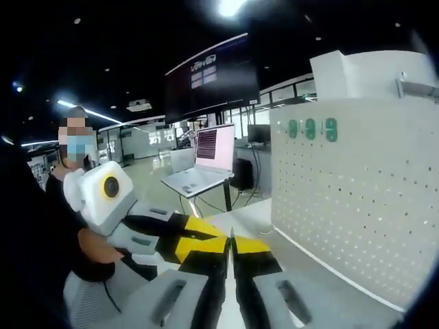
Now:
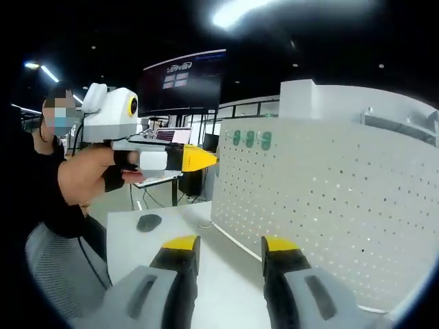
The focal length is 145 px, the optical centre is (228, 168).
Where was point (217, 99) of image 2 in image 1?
[255, 87]
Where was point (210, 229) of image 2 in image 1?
[272, 234]
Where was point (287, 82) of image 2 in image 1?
[315, 58]
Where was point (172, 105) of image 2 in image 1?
[207, 103]
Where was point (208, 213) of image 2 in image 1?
[268, 216]
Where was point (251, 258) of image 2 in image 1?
[316, 266]
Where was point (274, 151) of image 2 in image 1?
[342, 143]
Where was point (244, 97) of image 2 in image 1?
[278, 81]
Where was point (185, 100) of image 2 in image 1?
[220, 95]
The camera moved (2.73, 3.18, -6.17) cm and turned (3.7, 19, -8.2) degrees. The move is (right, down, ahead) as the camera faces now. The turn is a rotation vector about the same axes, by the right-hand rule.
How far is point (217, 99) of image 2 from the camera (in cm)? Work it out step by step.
Same point in image 1: (255, 87)
Lens distortion: too large to triangulate
Estimated depth ≈ 57.2 cm
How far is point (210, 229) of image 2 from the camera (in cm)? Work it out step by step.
Same point in image 1: (272, 234)
Lens distortion: too large to triangulate
Estimated depth ≈ 47.7 cm
